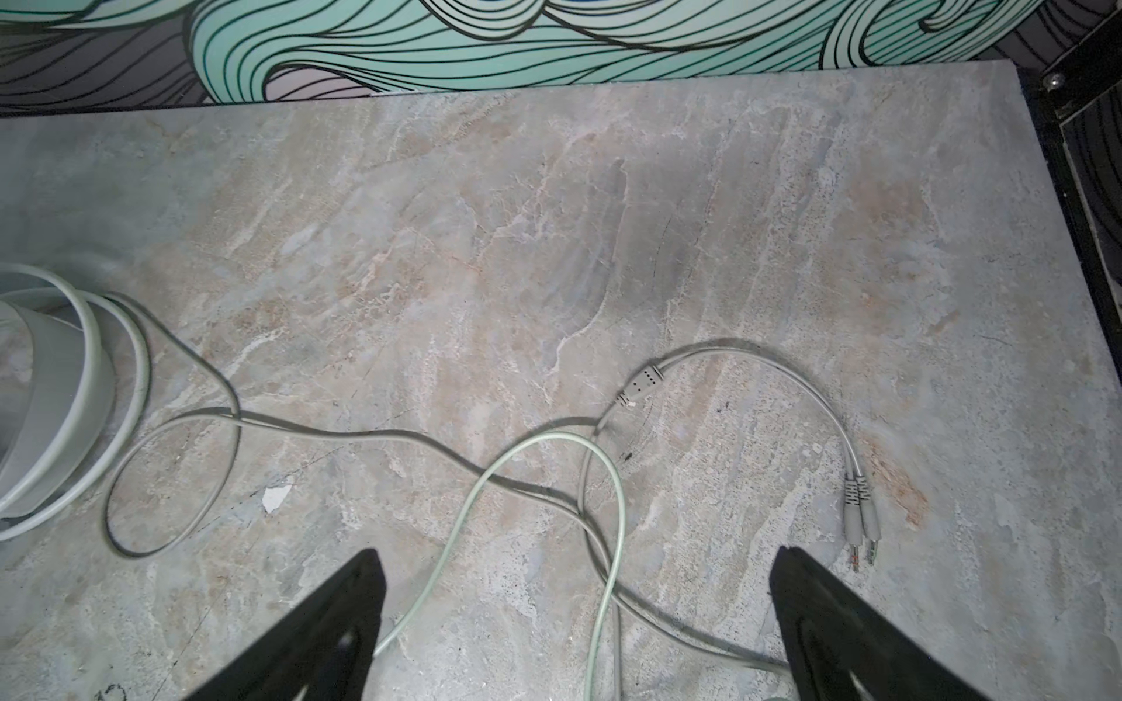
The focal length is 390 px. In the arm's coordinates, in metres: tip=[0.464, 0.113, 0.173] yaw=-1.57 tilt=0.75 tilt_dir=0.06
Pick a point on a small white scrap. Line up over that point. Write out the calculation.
Small white scrap: pixel (274, 492)
Where the gripper would land: (586, 504)
Error right in the image ≈ -0.213 m
Error up in the image ≈ 0.007 m
Image right, in the arm's axes = (cos(yaw), sin(yaw)) = (cos(-1.57), sin(-1.57)) = (0.001, -1.000)
Image up, in the arm's axes = (-sin(yaw), cos(yaw)) = (1.000, 0.001)
Move = error right × image right + error up × image up = -0.213 × (0.001, -1.000) + 0.007 × (1.000, 0.001) = (0.007, 0.213) m
New position = tip + move = (0.464, 0.113) + (0.007, 0.213) = (0.471, 0.326) m
Distance to move = √(0.007² + 0.213²) = 0.213 m
Lined up before moving (within 0.02 m)? 0.213 ≥ 0.02, so no
